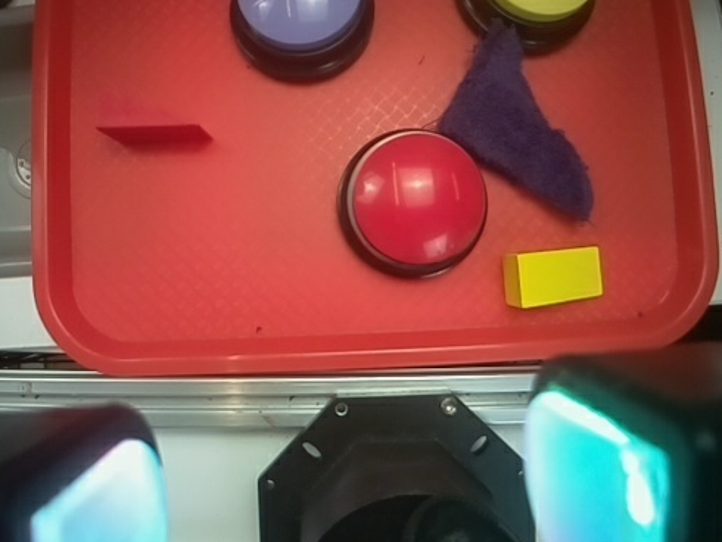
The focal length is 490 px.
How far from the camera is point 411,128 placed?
294 mm

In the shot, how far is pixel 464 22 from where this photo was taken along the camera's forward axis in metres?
0.297

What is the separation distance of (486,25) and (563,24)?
0.150 feet

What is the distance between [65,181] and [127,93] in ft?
0.215

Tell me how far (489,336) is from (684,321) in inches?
4.81

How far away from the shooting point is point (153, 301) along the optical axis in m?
0.288

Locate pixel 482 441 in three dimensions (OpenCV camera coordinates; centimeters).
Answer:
(6.7, 9.4, 26.9)

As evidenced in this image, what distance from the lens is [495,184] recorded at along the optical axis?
11.66 inches

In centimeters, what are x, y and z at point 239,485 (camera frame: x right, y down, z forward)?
(-7.4, 13.0, 29.2)

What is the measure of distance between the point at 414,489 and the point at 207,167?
0.211m

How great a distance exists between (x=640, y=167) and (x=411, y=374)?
0.195 metres

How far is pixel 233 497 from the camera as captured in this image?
29.2cm

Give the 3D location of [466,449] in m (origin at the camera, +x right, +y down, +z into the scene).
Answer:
(0.058, 0.098, 0.267)

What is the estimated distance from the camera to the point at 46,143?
27.3cm

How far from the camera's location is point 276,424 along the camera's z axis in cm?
29.0

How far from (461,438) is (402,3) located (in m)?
0.262

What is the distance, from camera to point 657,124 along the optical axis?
0.304 m

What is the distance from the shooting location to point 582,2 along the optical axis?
275 mm
